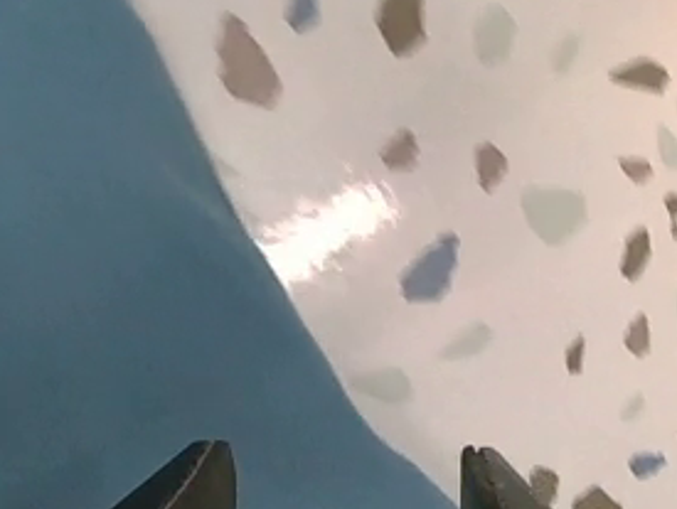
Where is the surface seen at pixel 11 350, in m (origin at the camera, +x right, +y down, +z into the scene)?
(-0.070, 0.021, 0.208)

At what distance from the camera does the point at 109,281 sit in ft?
0.70

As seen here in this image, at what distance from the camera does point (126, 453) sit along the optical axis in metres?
0.22

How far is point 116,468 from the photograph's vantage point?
8.56 inches

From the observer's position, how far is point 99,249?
0.21m

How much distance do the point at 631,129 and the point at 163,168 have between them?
124 mm

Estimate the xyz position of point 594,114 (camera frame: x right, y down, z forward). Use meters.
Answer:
(0.067, -0.036, 0.249)

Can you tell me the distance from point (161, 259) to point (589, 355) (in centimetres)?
11.8

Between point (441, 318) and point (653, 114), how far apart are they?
0.08m

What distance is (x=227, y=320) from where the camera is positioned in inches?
8.77

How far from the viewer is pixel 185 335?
0.22 m

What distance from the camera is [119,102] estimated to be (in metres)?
0.21

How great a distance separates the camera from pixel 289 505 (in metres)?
0.23

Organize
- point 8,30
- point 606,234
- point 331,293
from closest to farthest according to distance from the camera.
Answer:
point 8,30
point 331,293
point 606,234

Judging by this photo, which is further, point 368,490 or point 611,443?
point 611,443

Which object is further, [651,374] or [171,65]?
[651,374]

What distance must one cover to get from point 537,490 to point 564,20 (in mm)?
124

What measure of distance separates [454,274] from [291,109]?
5.8 centimetres

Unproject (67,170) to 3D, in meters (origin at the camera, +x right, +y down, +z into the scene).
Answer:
(-0.057, -0.017, 0.208)

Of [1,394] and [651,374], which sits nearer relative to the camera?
[1,394]

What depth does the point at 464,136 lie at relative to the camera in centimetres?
23.8

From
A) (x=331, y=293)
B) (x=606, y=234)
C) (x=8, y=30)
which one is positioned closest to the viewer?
(x=8, y=30)

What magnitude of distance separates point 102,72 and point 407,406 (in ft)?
0.35
